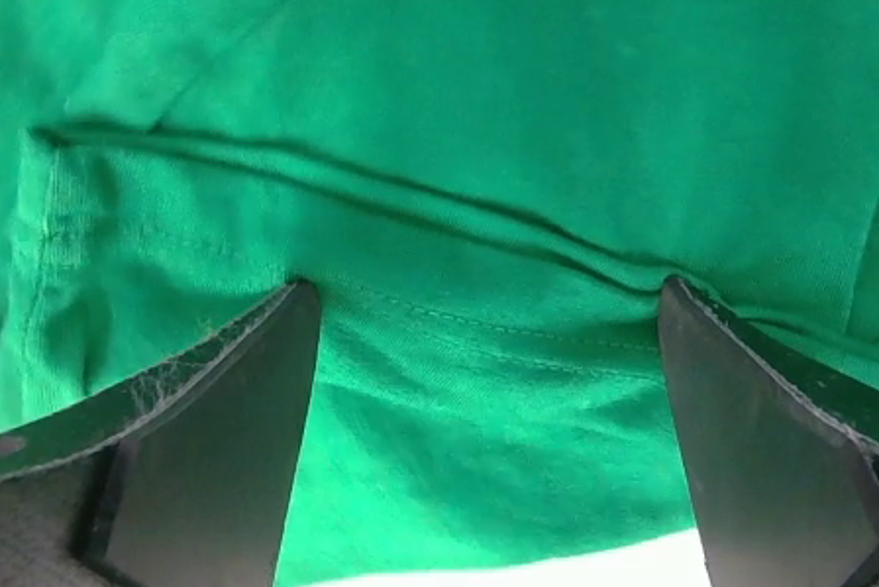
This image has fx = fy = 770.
1. how much further forward from the jaw tips to the green cloth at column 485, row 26
Answer in cm.
2.5
